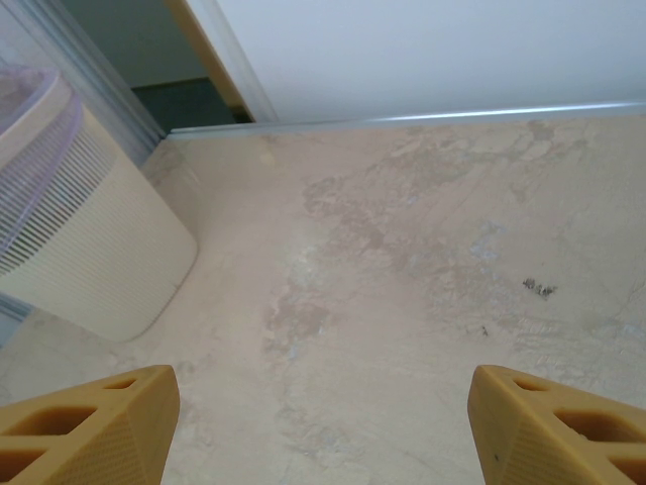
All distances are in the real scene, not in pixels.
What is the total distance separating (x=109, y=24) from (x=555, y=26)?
3087 millimetres

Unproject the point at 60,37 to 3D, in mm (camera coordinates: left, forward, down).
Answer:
(500, 756, -387)

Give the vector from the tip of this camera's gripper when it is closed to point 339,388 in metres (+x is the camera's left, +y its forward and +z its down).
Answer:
(-0.020, 0.332, 0.125)

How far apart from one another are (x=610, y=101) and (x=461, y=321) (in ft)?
1.26

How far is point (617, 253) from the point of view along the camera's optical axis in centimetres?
40.6

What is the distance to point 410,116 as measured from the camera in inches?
26.00

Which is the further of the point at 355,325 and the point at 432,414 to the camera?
the point at 355,325

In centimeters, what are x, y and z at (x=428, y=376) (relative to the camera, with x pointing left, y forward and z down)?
(-10.9, 40.1, 13.8)

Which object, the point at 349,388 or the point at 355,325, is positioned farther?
the point at 355,325

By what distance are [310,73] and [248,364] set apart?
1.781 feet

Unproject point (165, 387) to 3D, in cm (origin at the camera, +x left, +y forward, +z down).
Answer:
(3.5, 8.8, 3.3)

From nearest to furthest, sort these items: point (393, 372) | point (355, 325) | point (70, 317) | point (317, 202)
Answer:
point (393, 372) → point (355, 325) → point (70, 317) → point (317, 202)

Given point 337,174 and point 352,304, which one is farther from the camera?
point 337,174

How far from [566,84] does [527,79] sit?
5.5cm

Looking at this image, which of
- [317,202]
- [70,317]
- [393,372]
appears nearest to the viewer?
[393,372]

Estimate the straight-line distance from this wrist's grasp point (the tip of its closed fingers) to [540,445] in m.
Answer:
0.05

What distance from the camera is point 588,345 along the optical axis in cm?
36.6

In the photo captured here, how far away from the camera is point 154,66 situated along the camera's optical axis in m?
2.93

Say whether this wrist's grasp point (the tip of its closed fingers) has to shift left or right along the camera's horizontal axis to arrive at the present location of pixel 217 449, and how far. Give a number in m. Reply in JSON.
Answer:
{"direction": "left", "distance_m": 0.114}

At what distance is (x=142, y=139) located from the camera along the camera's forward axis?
924 mm

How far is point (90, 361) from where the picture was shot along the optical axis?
0.58 metres

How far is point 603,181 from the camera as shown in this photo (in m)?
0.46

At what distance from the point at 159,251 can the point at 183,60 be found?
8.789 feet

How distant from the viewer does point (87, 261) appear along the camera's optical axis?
0.47 meters

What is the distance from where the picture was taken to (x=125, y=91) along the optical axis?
0.87 metres

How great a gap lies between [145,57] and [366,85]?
108.79 inches

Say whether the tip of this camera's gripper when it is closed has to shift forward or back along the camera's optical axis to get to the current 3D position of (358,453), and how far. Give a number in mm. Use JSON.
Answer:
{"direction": "forward", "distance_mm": 288}
